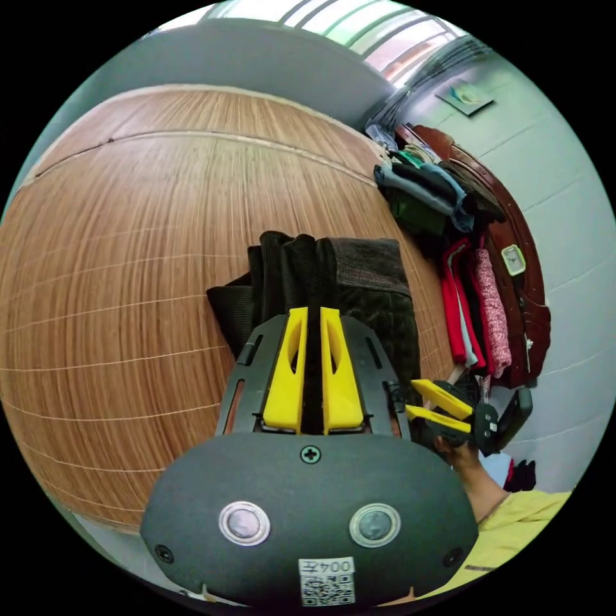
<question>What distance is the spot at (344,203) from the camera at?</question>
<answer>0.631 m or so.</answer>
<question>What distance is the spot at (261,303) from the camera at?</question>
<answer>Its depth is about 0.278 m.</answer>
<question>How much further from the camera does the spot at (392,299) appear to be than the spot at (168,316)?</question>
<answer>0.134 m, approximately.</answer>
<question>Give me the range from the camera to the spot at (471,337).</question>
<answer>Estimated at 0.773 m.</answer>
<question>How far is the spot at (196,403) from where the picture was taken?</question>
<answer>It's roughly 0.243 m from the lens.</answer>
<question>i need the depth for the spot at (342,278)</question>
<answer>Depth: 0.367 m.</answer>
